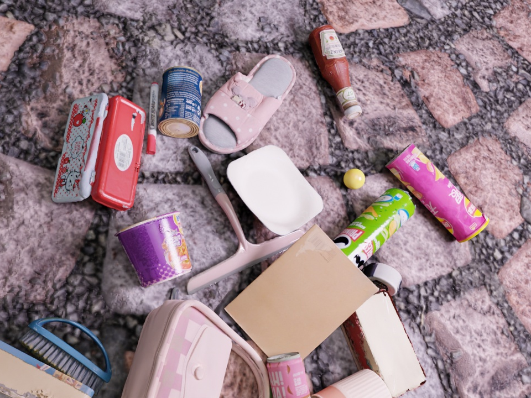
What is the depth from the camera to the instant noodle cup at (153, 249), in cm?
80.6
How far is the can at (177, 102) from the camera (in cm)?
92.3
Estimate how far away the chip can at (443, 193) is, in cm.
100.5
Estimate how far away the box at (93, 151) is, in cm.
87.1
